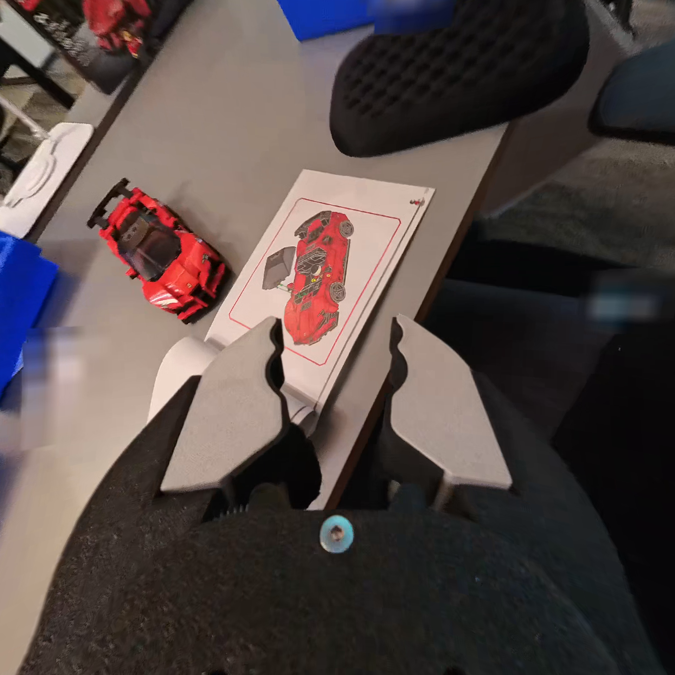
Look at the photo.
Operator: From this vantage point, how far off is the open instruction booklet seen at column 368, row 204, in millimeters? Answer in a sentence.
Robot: Along the camera's viewing axis, the open instruction booklet seen at column 368, row 204 is 223mm out.
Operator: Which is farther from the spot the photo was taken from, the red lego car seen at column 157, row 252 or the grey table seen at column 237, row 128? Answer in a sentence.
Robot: Between the red lego car seen at column 157, row 252 and the grey table seen at column 237, row 128, the object deeper in the scene is the grey table.
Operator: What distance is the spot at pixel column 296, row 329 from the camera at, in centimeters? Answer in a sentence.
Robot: The range from the camera to the spot at pixel column 296, row 329 is 21.0cm.
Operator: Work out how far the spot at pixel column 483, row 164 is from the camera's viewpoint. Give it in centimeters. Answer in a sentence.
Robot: In camera coordinates, the spot at pixel column 483, row 164 has a depth of 19.9cm.
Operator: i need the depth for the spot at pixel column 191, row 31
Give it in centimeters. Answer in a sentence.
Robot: The spot at pixel column 191, row 31 has a depth from the camera of 43.7cm.
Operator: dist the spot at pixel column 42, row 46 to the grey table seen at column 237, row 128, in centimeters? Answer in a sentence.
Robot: The spot at pixel column 42, row 46 and the grey table seen at column 237, row 128 are 489.5cm apart.
